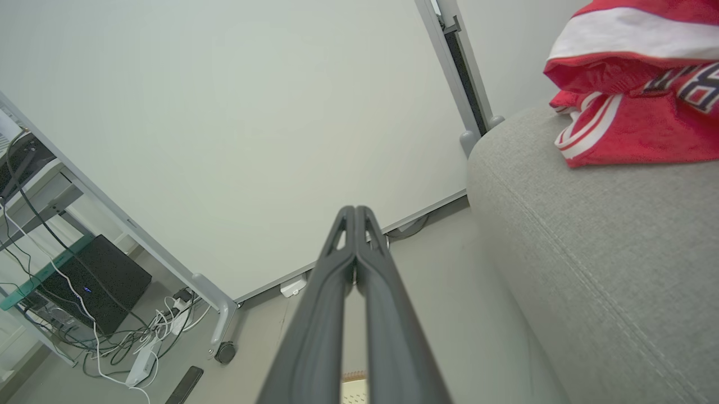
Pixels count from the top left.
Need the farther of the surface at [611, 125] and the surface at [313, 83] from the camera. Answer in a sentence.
That would be the surface at [313, 83].

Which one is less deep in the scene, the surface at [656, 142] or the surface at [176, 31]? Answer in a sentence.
It's the surface at [656, 142].

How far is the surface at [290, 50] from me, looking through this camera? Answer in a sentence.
It's roughly 61.5 cm from the lens.

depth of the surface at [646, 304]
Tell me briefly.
Roughly 17.3 cm from the viewpoint.

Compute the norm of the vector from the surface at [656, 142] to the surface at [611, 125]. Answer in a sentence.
It's about 3.7 cm.

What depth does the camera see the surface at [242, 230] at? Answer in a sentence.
I'd say 85.3 cm.

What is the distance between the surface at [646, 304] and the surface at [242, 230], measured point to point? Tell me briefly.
Just about 87.3 cm.

